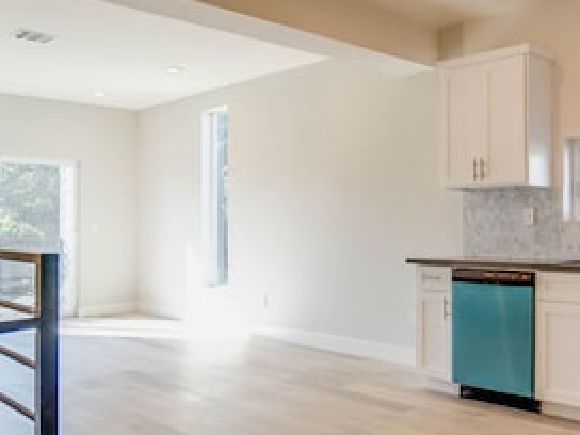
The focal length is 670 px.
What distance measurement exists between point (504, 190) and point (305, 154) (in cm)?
247

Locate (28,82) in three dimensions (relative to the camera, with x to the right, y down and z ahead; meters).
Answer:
(-2.70, -1.44, 8.14)

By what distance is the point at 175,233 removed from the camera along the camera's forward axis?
8881mm

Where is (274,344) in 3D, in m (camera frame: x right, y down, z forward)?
(-0.12, 1.23, 6.69)

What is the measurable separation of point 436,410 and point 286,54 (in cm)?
372

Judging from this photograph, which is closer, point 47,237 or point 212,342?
point 212,342

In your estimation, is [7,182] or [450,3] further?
[7,182]

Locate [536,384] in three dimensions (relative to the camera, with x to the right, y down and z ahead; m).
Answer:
(1.48, 1.02, 3.83)

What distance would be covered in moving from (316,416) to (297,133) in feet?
11.3

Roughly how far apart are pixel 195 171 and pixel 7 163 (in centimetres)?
215

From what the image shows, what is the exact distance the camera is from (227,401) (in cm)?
453

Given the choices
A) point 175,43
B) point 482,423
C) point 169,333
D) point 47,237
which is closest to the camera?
point 482,423

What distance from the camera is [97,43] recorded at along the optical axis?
21.0ft

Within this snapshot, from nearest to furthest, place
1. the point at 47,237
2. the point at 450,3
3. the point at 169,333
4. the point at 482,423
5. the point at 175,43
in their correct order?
1. the point at 482,423
2. the point at 450,3
3. the point at 175,43
4. the point at 169,333
5. the point at 47,237

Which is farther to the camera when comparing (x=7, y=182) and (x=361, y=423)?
(x=7, y=182)

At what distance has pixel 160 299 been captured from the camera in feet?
30.0

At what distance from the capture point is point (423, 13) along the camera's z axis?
194 inches

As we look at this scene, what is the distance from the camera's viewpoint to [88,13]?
5533mm

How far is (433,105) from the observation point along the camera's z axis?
531 centimetres

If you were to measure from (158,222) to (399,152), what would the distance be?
445 cm

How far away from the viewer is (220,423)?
4049 mm

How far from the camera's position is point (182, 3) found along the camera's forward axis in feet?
13.4

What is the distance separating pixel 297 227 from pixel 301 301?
736mm
